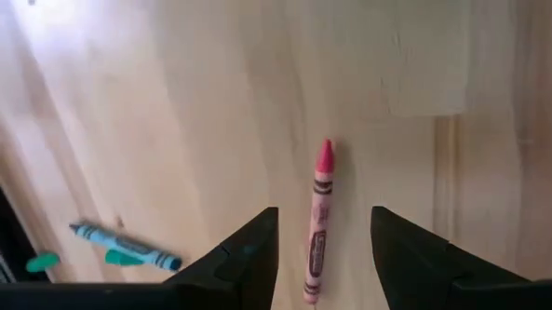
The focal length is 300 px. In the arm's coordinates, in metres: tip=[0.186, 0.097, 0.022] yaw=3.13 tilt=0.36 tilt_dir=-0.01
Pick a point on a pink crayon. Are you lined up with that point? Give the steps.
Pink crayon: at (317, 223)
Spot straight below the gripper: (348, 186)
Offset right in the image ≈ -0.013 m
Offset up in the image ≈ -0.019 m
Image right, in the arm's axes = (cos(yaw), sin(yaw)) = (cos(3.13), sin(3.13)) = (-1.000, 0.012)
Image up, in the arm's axes = (-sin(yaw), cos(yaw)) = (-0.012, -1.000)
Move = offset right × image right + offset up × image up = -0.013 × (-1.000, 0.012) + (-0.019) × (-0.012, -1.000) = (0.013, 0.019) m
New position = tip + move = (0.186, 0.097) + (0.013, 0.019) = (0.199, 0.116) m
Distance to move = √(0.013² + 0.019²) = 0.023 m
Lined up (within 0.02 m)? 0.023 ≥ 0.02, so no
